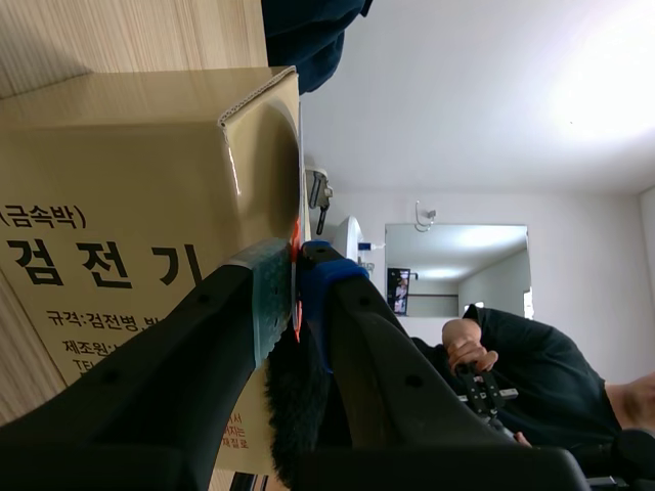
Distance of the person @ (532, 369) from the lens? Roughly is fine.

Measured from the camera, the person @ (532, 369) is 89cm away.

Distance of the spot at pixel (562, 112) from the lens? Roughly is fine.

Measured from the camera, the spot at pixel (562, 112) is 166cm away.

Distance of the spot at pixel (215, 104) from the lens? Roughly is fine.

Measured from the camera, the spot at pixel (215, 104) is 13cm away.

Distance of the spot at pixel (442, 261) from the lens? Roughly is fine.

Measured from the camera, the spot at pixel (442, 261) is 304cm away.

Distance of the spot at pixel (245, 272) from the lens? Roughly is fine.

Measured from the camera, the spot at pixel (245, 272) is 9cm away.

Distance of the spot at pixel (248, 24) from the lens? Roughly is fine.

Measured from the camera, the spot at pixel (248, 24) is 43cm away.

